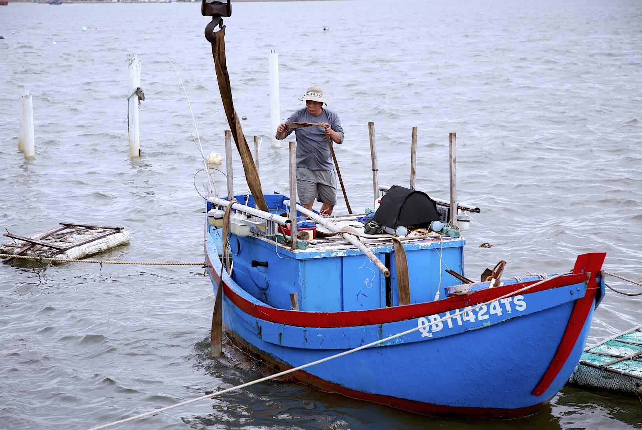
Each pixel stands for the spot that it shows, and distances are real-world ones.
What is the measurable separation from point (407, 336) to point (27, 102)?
2666 centimetres

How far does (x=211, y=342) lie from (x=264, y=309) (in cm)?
253

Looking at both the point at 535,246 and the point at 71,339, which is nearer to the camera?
the point at 71,339

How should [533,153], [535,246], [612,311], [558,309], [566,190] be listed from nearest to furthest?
[558,309] < [612,311] < [535,246] < [566,190] < [533,153]

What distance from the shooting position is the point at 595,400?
14781mm

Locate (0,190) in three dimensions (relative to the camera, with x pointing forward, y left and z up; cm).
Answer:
(3522, 777, 60)

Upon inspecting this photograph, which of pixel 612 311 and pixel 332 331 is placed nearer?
pixel 332 331

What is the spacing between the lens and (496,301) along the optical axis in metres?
11.7

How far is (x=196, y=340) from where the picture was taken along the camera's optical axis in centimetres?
1856

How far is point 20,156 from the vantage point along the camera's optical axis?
41.9 m

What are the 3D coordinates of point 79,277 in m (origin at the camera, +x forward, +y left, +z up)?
(23.37, 3.89, -1.01)

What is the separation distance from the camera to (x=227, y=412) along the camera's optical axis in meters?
14.6

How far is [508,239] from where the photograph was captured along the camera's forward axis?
87.8 ft

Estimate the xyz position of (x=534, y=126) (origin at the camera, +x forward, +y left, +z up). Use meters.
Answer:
(48.22, -7.10, 2.95)

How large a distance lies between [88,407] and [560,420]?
15.9ft

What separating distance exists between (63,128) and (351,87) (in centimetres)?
1978

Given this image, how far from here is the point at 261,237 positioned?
1532cm

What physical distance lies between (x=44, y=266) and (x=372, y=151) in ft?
29.3

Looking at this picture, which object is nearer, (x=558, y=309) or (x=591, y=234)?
(x=558, y=309)

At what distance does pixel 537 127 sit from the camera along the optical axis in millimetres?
47625

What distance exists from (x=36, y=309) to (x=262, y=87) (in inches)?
1978

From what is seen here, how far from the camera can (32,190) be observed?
35125mm

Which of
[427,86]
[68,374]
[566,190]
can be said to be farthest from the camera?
[427,86]
